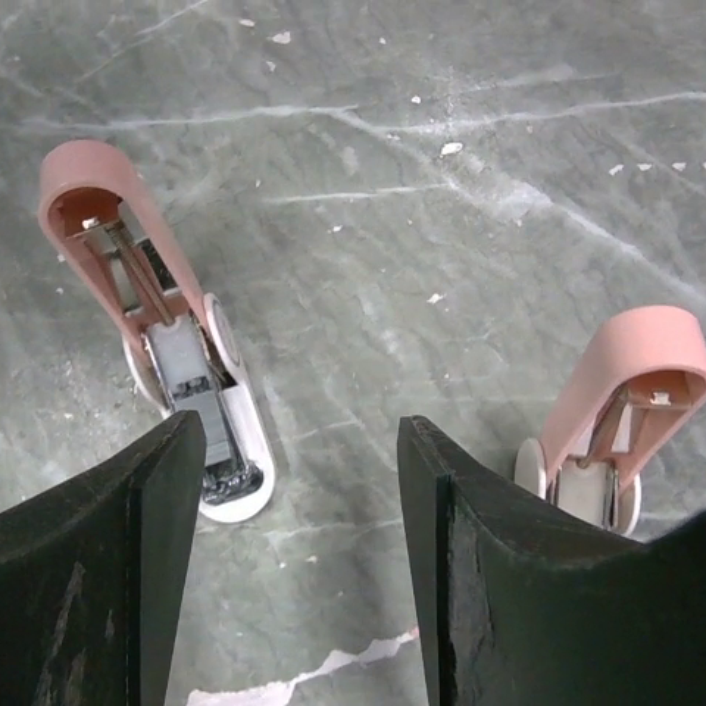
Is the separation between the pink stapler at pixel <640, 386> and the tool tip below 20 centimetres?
yes

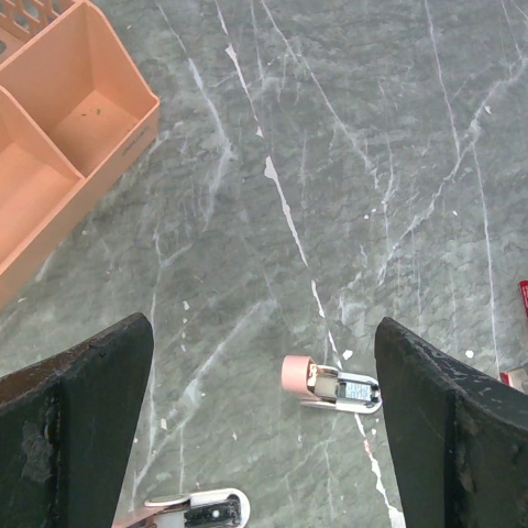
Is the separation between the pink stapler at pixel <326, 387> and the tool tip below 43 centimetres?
yes

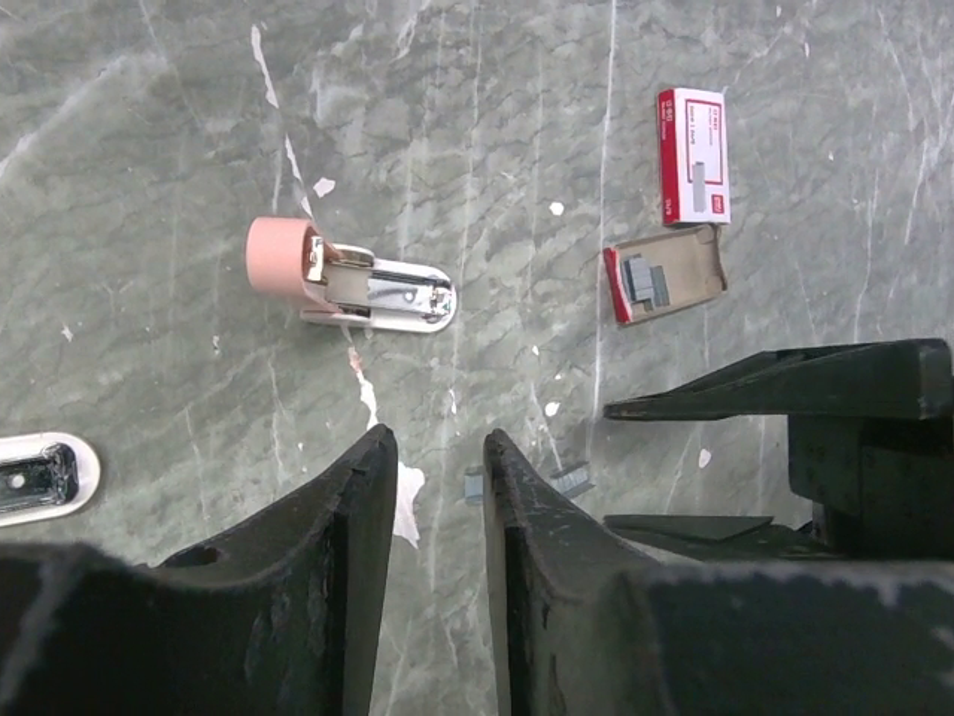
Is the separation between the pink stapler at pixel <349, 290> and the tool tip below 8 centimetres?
no

